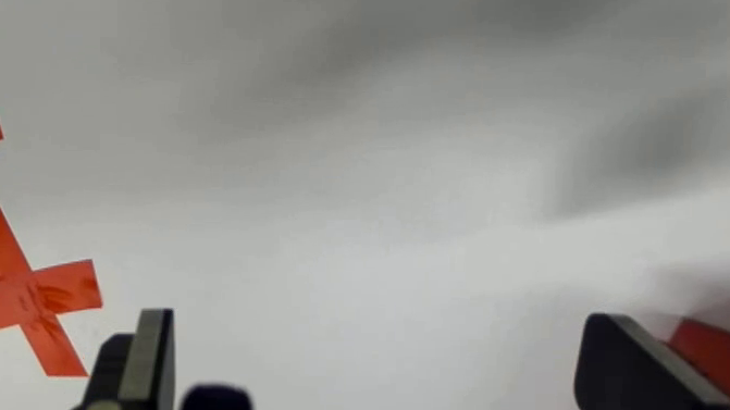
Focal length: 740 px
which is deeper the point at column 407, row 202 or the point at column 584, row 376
The point at column 407, row 202.
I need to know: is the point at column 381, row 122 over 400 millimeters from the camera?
No.
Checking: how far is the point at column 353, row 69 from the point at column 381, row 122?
Around 17 millimeters.
